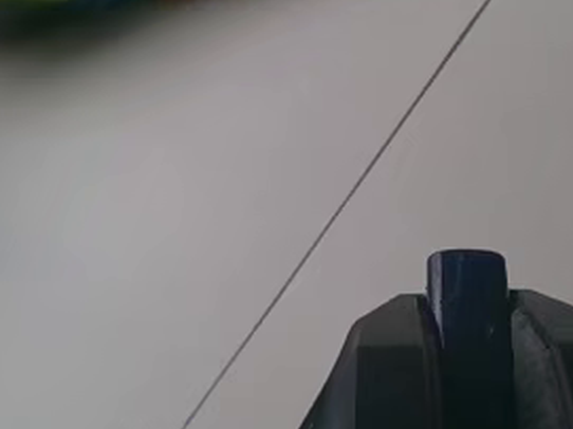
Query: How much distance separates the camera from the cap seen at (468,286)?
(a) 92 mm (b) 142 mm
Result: a
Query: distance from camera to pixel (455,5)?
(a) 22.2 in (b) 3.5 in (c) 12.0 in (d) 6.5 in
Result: c
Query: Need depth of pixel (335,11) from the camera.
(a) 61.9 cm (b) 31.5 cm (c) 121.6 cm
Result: b
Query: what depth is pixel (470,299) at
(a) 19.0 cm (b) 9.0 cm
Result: b
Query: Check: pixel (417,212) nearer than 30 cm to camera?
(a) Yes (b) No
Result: a
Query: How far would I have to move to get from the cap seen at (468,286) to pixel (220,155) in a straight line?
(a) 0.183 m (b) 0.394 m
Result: a
